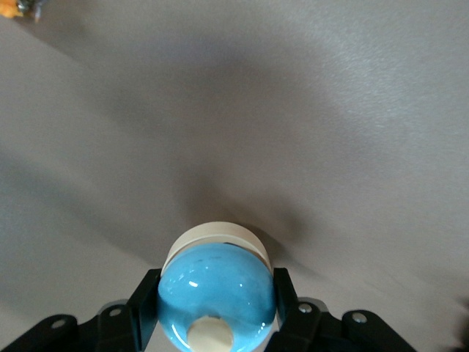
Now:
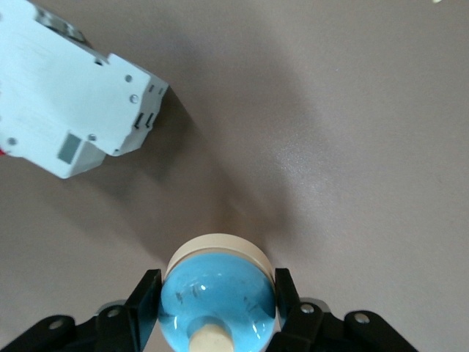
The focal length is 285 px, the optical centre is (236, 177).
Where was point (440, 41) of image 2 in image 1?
out of view
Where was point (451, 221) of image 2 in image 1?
out of view
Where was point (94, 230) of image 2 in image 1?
[419, 11]
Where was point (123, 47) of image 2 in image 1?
out of view
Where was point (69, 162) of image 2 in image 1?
out of view
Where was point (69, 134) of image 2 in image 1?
out of view
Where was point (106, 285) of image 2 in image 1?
[445, 100]
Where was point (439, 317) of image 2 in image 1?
out of view
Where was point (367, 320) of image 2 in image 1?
on the gripper
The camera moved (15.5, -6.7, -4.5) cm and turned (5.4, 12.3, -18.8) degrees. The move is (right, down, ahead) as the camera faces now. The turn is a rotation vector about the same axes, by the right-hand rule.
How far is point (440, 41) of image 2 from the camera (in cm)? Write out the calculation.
In image 1: out of view, so can't triangulate
Depth ~ 15.3 cm
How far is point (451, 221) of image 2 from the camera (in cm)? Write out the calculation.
In image 1: out of view, so can't triangulate
Depth ~ 17.5 cm
